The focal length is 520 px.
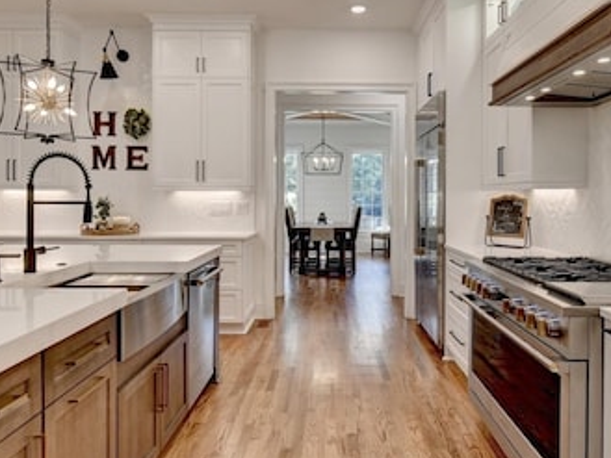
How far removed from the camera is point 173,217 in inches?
214

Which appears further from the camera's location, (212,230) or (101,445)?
(212,230)

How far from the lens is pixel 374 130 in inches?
438

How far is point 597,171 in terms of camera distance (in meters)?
2.81

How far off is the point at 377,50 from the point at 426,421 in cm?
370

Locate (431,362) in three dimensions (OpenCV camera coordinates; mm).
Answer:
(962, 1002, 3989)

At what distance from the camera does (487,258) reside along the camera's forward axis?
281 cm

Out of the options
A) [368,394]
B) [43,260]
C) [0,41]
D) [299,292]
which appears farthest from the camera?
[299,292]

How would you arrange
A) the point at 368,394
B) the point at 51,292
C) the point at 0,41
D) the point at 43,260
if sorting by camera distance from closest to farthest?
the point at 51,292
the point at 43,260
the point at 368,394
the point at 0,41

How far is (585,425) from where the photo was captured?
6.01 feet

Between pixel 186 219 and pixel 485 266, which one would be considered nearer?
pixel 485 266

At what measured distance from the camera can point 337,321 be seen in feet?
17.3

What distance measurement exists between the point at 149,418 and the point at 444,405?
177 cm

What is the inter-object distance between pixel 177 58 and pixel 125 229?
1734mm

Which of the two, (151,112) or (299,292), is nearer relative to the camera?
(151,112)

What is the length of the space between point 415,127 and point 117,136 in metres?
3.08

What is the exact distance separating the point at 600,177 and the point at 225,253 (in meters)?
3.17

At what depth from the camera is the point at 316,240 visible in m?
7.84

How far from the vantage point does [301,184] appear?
36.8ft

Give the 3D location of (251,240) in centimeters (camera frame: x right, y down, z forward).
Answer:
(-52, 10, 512)

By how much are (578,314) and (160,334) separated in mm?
1755

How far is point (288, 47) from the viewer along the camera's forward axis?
5.27 metres

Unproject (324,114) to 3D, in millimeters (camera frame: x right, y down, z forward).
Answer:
(331, -2022, 8901)
